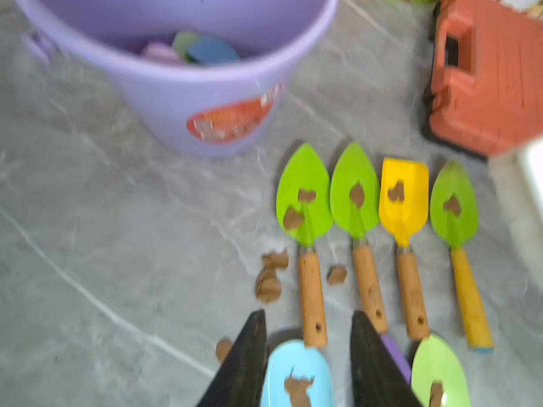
Report the distance the pale handle located at (473, 315) lies ahead of the fingertips along the gripper's heading.

14.3 cm from the fingertips.

I'm aiming for the pale handle located at (473, 315): left or right from here?

Easy: right.

